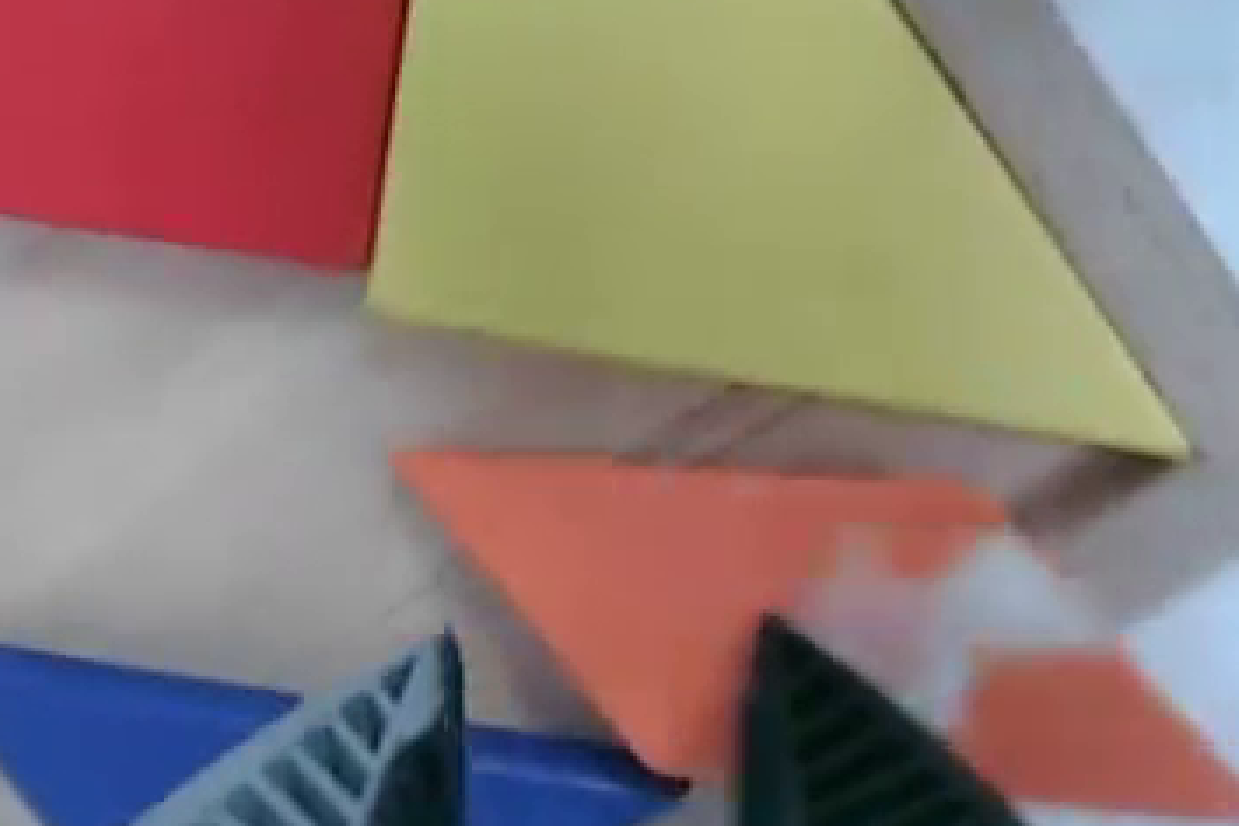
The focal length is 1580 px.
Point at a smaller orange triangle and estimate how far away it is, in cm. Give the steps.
Pixel: (1065, 726)
Endpoints: (1108, 810), (1122, 656)
Apparent size = √((1122 - 1108)² + (810 - 656)²) = 155 px
True size ≈ 1.4 cm
Depth = focal length · true size / apparent size = 1580 · 1.4 / 155 = 14.3 cm
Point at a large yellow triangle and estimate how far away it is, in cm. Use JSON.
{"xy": [684, 148], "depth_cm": 13.3}
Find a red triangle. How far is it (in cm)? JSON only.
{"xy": [103, 5], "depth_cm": 13.3}
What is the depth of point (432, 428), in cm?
14.3
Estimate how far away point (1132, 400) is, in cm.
13.3
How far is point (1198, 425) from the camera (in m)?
0.135
